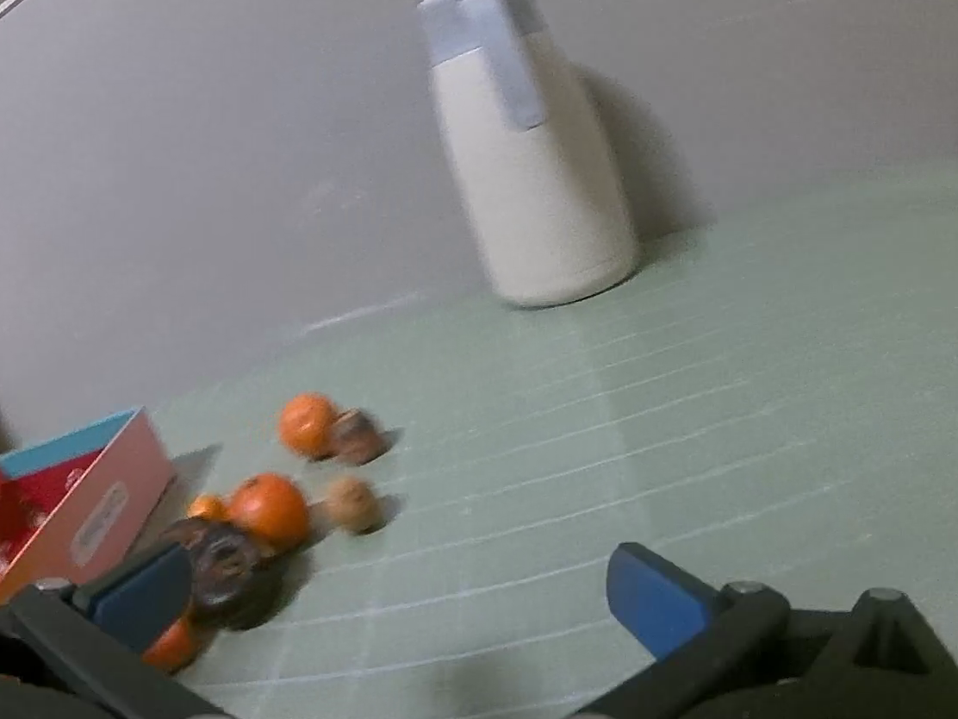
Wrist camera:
width across the small orange fruit at pixel (x=304, y=422): 0.034 metres.
depth at the cream thermos jug: 0.446 metres.
distance camera to the box: 0.330 metres.
